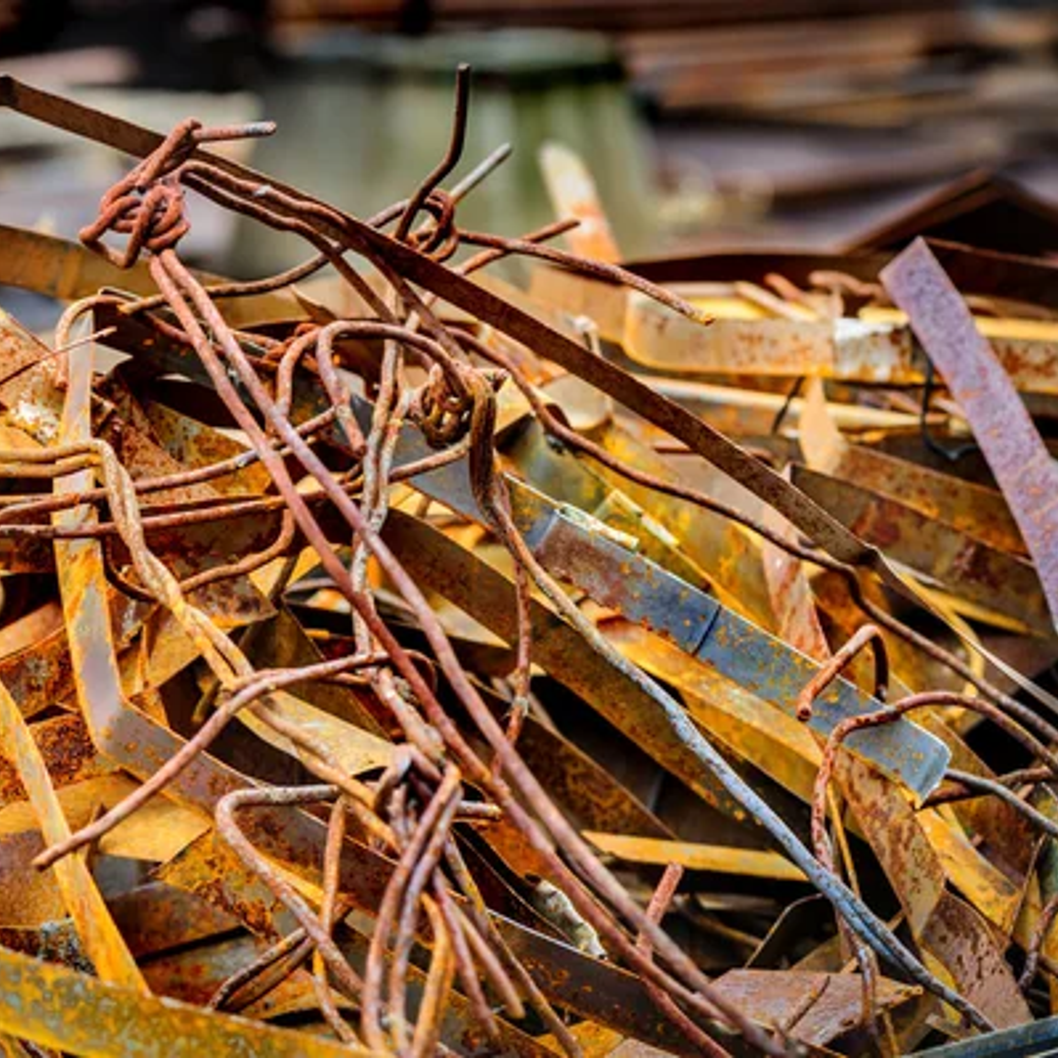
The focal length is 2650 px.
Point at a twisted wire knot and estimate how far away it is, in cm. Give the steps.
Position in the image: (147, 202)
Edge pixels: (110, 258), (197, 123)
Size in pixels = sqrt((197 - 110)^2 + (258 - 123)^2) = 161 px
Actual size ≈ 6.6 cm
Depth = focal length * actual size / size in pixels = 2650 * 6.6 / 161 = 108.6 cm
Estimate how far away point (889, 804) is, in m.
1.134
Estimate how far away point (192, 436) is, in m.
1.230
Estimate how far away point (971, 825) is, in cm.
122.1
